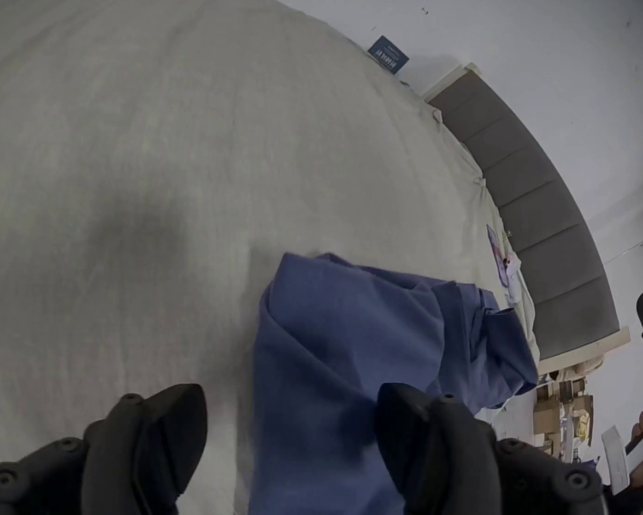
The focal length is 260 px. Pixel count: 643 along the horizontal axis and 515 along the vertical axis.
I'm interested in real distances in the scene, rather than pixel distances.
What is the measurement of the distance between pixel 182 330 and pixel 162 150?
0.107 meters

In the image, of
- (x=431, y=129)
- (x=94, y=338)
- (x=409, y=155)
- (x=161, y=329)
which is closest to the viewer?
(x=94, y=338)

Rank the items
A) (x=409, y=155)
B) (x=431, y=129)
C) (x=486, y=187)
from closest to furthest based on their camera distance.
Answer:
1. (x=409, y=155)
2. (x=431, y=129)
3. (x=486, y=187)

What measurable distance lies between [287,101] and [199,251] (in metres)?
0.200

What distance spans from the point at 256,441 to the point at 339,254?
13.7 cm

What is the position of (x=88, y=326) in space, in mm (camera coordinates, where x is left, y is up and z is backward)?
(94, -28, -75)

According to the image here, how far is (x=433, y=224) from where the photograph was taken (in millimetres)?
355

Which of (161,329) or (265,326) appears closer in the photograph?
(161,329)

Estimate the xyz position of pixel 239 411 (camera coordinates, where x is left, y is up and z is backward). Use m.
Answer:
(0.037, -0.073, -0.105)

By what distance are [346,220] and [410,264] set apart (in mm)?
93

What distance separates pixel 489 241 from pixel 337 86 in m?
0.520

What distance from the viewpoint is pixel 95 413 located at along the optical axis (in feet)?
0.206

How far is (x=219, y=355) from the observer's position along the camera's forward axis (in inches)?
4.29

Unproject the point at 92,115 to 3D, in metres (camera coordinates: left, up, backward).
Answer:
(0.137, 0.092, -0.103)

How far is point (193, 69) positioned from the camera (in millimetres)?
173

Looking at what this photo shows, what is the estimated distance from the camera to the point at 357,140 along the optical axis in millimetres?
303

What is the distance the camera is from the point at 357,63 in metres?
0.563

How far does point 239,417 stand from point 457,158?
0.887 meters

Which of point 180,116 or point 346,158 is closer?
point 180,116

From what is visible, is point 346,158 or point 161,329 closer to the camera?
point 161,329

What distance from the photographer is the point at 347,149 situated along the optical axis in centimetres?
27.4

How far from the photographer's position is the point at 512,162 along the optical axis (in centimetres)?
70.7

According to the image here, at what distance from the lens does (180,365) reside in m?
0.096
